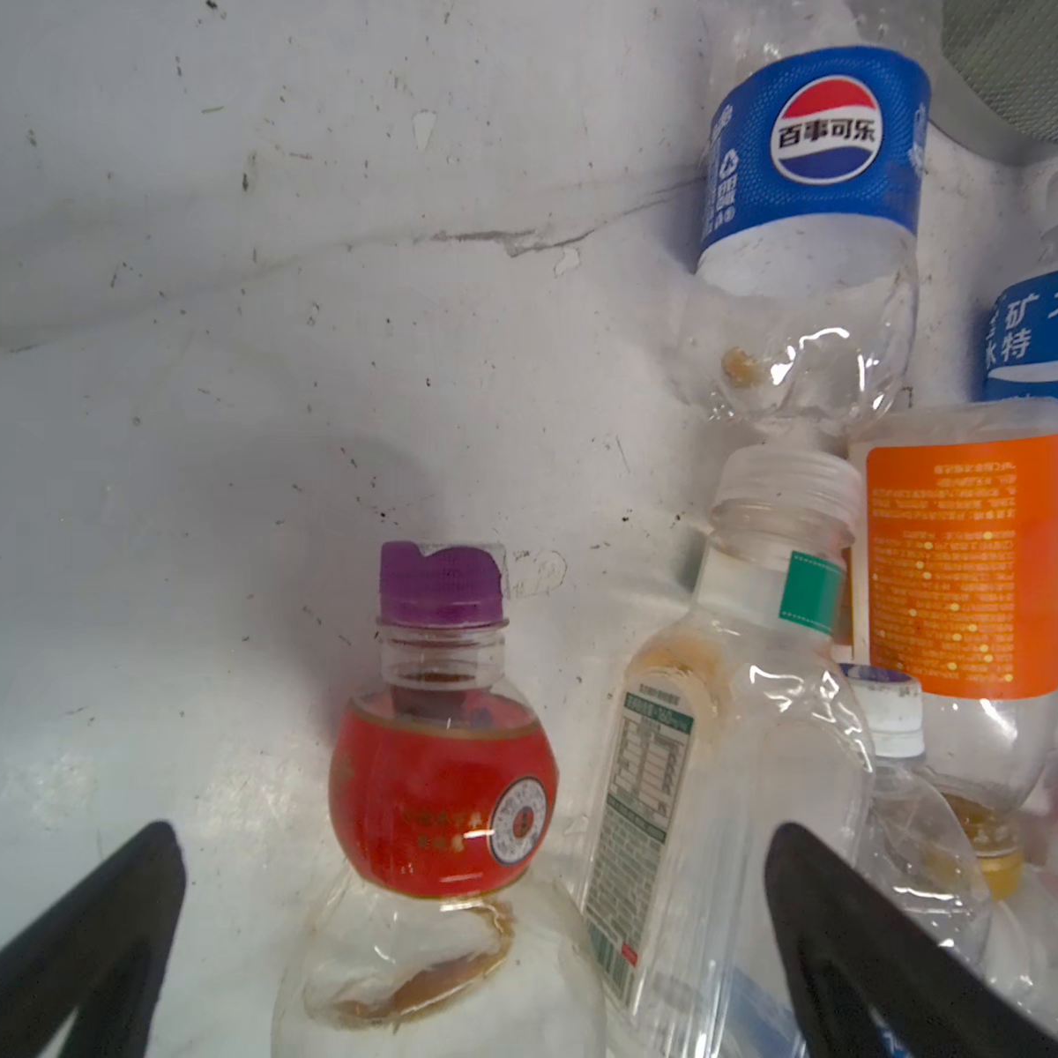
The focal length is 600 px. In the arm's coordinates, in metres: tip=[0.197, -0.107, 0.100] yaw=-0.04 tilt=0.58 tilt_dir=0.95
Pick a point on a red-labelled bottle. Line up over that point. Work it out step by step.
Red-labelled bottle: at (440, 786)
Where the gripper would land: (417, 776)
Gap right in the image: about 0.005 m
Gap up in the image: about -0.002 m
Image right, in the arm's axes = (cos(yaw), sin(yaw)) = (cos(-0.04), sin(-0.04)) = (0.999, -0.040)
Image up, in the arm's axes = (-sin(yaw), cos(yaw)) = (0.040, 0.999)
Move = gap right * image right + gap up * image up = 0.005 * (0.999, -0.040) + (-0.002) * (0.040, 0.999) = (0.005, -0.002) m
Target = tip + move = (0.197, -0.107) + (0.005, -0.002) = (0.202, -0.109) m
Length of the move = sqrt(0.005^2 + (-0.002)^2) = 0.005 m
Already lined up (within 0.02 m)? 0.005 < 0.02, so yes
